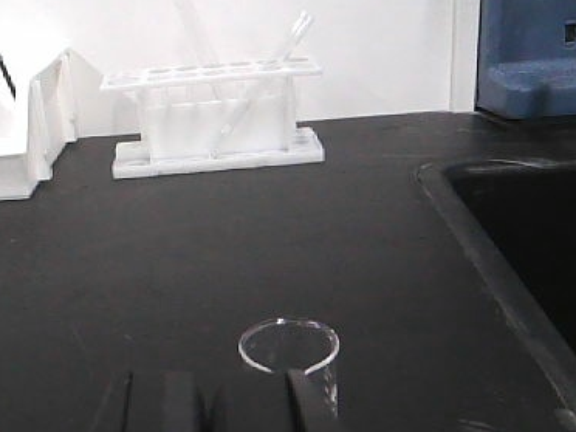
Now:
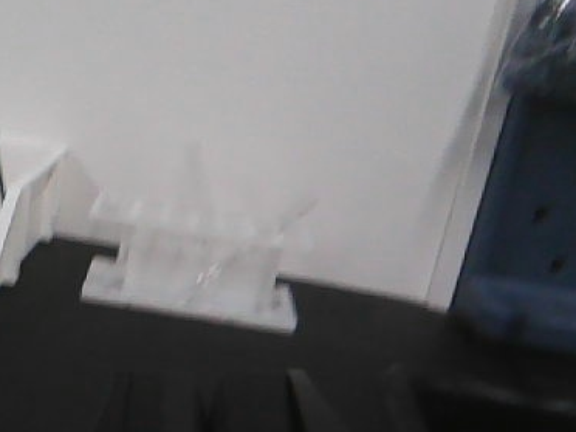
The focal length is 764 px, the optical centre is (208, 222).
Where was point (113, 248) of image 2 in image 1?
[135, 135]
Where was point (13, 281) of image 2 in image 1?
[48, 178]
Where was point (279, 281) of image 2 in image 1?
[299, 125]
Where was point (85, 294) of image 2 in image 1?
[117, 172]
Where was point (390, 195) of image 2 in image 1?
[391, 9]
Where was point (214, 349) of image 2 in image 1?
[248, 184]
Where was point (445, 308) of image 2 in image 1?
[470, 109]
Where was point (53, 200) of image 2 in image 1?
[67, 100]
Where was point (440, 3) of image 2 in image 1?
out of view
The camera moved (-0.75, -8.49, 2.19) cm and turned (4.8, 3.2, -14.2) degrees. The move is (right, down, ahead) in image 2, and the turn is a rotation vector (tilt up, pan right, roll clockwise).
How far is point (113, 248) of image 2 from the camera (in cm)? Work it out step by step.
Same point in image 1: (135, 135)
Lens distortion: small
With the camera's turn undone = (135, 135) rotated by (-4.8, -3.2, 14.2) degrees = (108, 178)
Parallax in y = 178 − 248 = -70 px
Pixels from centre = 178 − 222 = -44 px
Depth = (focal length × move down − pixels from centre × move ahead) ÷ parallax = (764 × (-8.49) − (-44) × 2.19) ÷ (-70) = (-6486.36 − (-96.36)) ÷ (-70) = -6390 ÷ (-70) = 91.3 cm
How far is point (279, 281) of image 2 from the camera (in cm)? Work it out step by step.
Same point in image 1: (299, 125)
Lens distortion: small
With the camera's turn undone = (299, 125) rotated by (-4.8, -3.2, 14.2) degrees = (269, 209)
Parallax in y = 209 − 281 = -72 px
Pixels from centre = 209 − 222 = -13 px
Depth = (focal length × move down − pixels from centre × move ahead) ÷ parallax = (764 × (-8.49) − (-13) × 2.19) ÷ (-72) = (-6486.36 − (-28.47)) ÷ (-72) = -6457.89 ÷ (-72) = 89.7 cm
